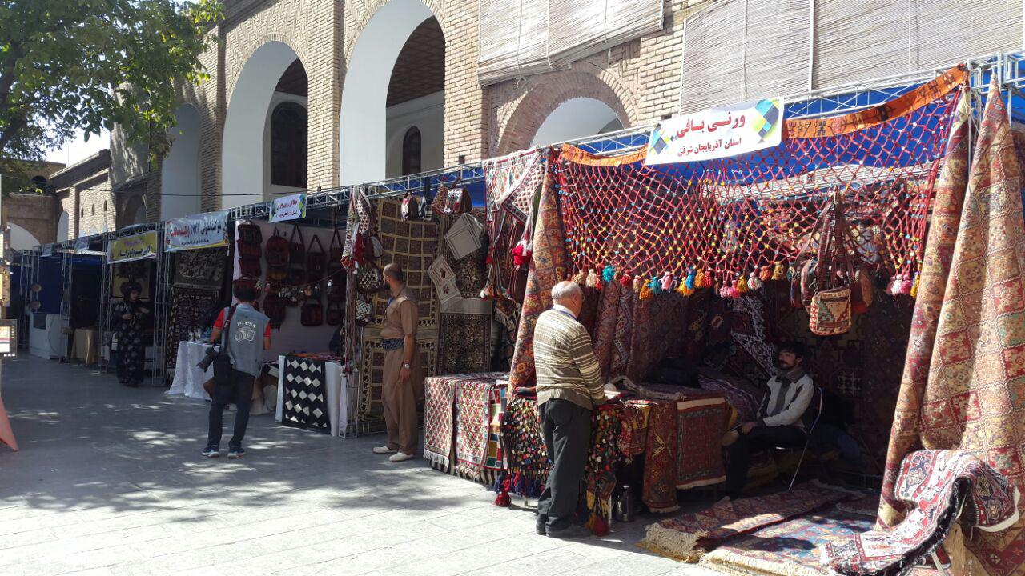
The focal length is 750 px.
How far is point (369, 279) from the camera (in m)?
7.25
